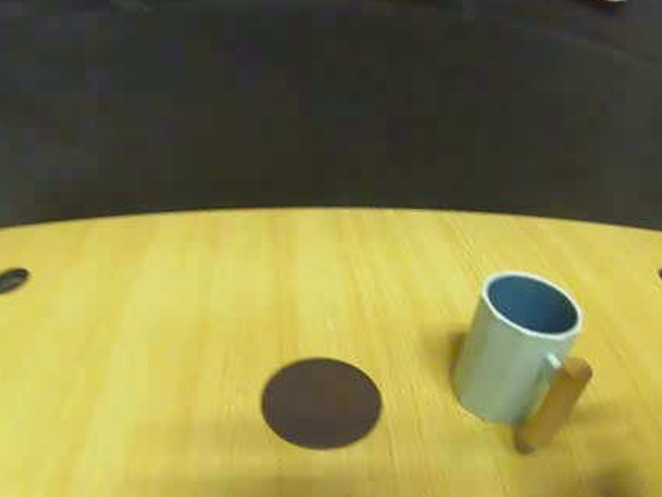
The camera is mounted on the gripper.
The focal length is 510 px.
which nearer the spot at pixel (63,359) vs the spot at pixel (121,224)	spot at pixel (63,359)
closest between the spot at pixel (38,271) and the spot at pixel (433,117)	spot at pixel (38,271)
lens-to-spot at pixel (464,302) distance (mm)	460
